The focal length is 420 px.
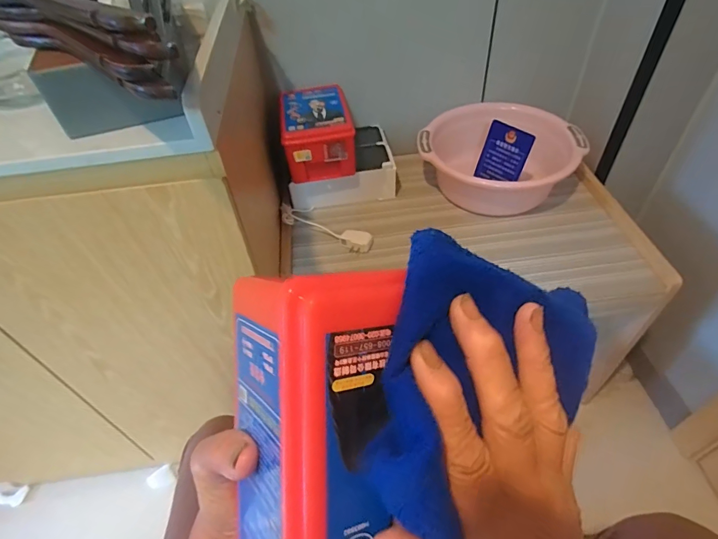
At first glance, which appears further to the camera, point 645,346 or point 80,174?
point 645,346

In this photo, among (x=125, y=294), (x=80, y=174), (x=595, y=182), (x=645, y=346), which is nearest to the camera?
(x=80, y=174)

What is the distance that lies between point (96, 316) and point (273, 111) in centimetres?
55.4

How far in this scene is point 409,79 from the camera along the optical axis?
91.6 centimetres

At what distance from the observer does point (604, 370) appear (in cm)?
90.5

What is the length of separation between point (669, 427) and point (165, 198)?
1.170 metres

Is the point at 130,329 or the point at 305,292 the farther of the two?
the point at 130,329

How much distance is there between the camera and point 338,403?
0.165 meters

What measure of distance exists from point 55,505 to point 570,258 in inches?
49.63

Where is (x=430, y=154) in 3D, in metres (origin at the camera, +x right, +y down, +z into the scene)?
(0.144, -0.232, 0.840)

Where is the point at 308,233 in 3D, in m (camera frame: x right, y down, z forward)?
(-0.106, -0.074, 0.863)

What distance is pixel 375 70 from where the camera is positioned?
35.21 inches

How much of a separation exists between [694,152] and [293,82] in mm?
827

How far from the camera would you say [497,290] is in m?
0.194

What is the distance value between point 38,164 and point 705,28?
1.104 meters

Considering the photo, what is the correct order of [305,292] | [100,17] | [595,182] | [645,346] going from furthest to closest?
[645,346], [595,182], [100,17], [305,292]

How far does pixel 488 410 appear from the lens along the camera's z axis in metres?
0.176

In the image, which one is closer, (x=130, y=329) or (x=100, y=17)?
(x=100, y=17)

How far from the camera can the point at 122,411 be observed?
2.485ft

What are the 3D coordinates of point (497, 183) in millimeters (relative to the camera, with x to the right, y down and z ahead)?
(287, -179, 865)

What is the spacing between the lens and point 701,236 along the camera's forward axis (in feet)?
2.735

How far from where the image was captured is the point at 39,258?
48.7cm

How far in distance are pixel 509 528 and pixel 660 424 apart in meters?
1.100
